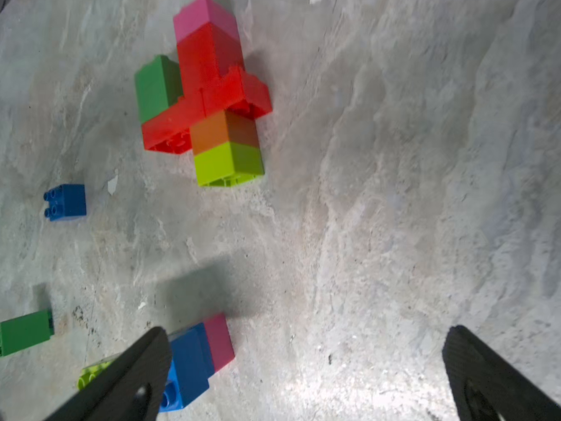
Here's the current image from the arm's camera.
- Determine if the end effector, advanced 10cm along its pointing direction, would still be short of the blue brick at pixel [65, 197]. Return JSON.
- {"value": true}
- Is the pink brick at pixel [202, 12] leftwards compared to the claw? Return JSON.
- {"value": true}
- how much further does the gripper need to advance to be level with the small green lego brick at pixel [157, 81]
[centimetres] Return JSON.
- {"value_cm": 16.0}
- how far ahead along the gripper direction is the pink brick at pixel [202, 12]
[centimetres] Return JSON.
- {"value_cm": 16.2}
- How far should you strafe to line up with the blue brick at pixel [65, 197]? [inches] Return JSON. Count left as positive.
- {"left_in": 9.5}
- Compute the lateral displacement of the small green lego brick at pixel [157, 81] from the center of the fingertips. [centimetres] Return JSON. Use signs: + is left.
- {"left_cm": 11.1}
